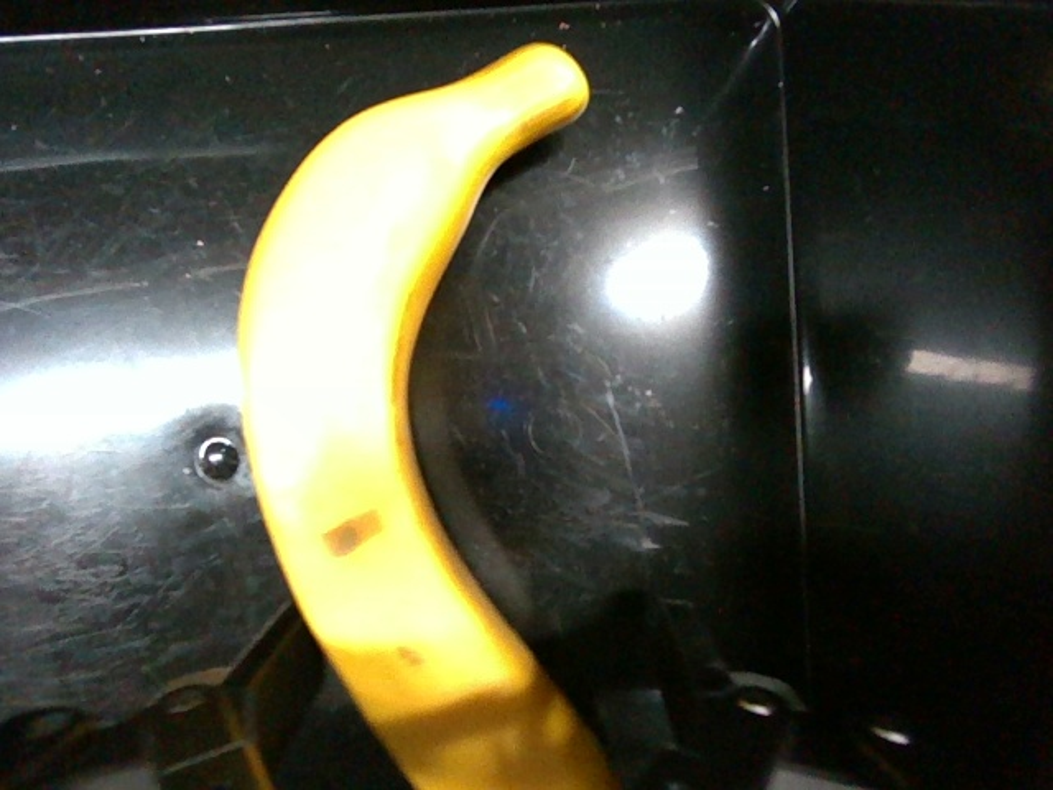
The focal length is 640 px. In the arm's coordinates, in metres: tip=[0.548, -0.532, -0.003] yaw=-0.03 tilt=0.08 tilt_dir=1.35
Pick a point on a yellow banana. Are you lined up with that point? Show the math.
Yellow banana: at (364, 229)
Where the gripper would land: (491, 643)
Gap right in the picture ≈ -0.023 m
Gap up in the picture ≈ 0.097 m
Picture right, in the arm's axes = (cos(yaw), sin(yaw)) = (cos(-0.03), sin(-0.03)) = (1.000, -0.030)
Picture up, in the arm's axes = (-sin(yaw), cos(yaw)) = (0.030, 1.000)
Move = gap right × picture right + gap up × picture up = -0.023 × (1.000, -0.030) + 0.097 × (0.030, 1.000) = (-0.020, 0.098) m
Goal = tip + move = (0.548, -0.532) + (-0.020, 0.098) = (0.528, -0.434) m
Distance to move = √((-0.020)² + 0.098²) = 0.100 m
Lined up (within 0.02 m)? 0.100 ≥ 0.02, so no
